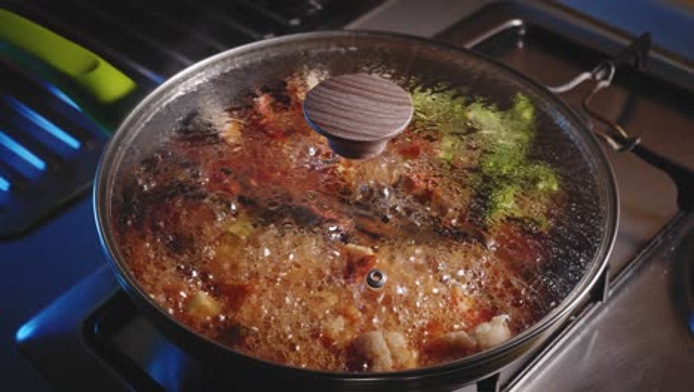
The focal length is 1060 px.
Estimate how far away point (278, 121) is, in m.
0.634
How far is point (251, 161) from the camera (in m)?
0.613
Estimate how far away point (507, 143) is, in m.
0.626
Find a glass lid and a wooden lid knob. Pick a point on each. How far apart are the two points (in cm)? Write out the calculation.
Glass lid: pixel (358, 220), depth ≈ 58.5 cm
Wooden lid knob: pixel (358, 113), depth ≈ 57.5 cm
Offset in the image plane ≈ 5.8 cm
Depth offset = 58.5 - 57.5 = 1.0 cm
Straight-line distance = sqrt(offset in the image plane^2 + depth offset^2) = sqrt(5.8^2 + 1.0^2) = 5.9 cm
